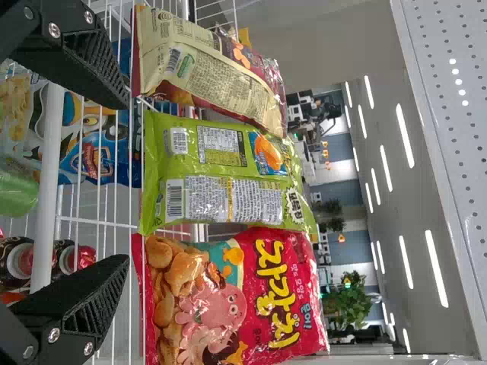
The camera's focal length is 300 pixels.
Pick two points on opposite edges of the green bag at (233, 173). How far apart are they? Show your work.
Actual span ~ 21.8 cm
Opposite edges: (144, 172), (300, 174)
Span in pixels = sqrt((300 - 144)**2 + (174 - 172)**2) = 156 px
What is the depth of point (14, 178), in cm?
42.1
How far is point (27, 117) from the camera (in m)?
0.447
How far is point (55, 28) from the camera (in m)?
0.103
